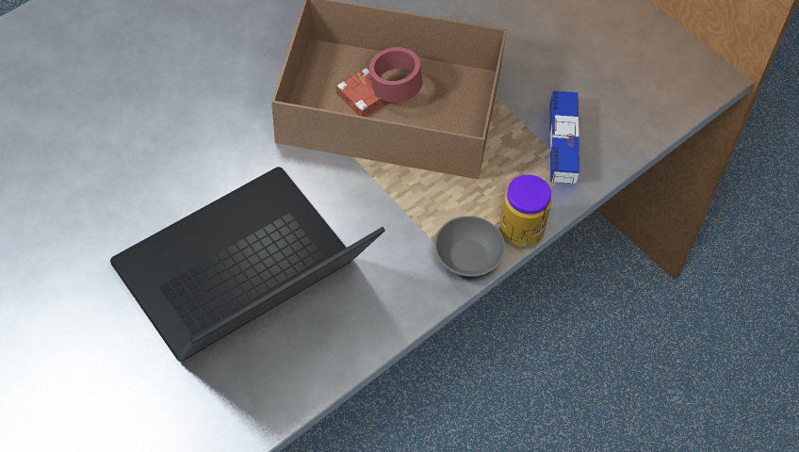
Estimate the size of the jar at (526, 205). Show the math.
Actual span ≈ 13.2 cm
Endpoints: (516, 246), (534, 175)
Span in pixels = √((534 − 516)² + (246 − 175)²) = 73 px
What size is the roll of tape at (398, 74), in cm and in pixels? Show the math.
Actual span ≈ 9.1 cm
Endpoints: (371, 78), (421, 71)
Span in pixels = √((421 − 371)² + (78 − 71)²) = 50 px
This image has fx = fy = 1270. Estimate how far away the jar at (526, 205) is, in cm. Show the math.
Distance = focal length × actual span / span in pixels = 1270 × 13.2 / 73 = 229.6 cm
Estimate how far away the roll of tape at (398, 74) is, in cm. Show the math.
Distance = focal length × actual span / span in pixels = 1270 × 9.1 / 50 = 231.1 cm
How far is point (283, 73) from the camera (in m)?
2.26
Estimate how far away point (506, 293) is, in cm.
303.1
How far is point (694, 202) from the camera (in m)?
2.82
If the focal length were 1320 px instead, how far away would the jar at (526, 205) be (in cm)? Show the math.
Distance = focal length × actual span / span in pixels = 1320 × 13.2 / 73 = 238.7 cm
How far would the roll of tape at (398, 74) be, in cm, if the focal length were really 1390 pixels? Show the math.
Distance = focal length × actual span / span in pixels = 1390 × 9.1 / 50 = 253.0 cm
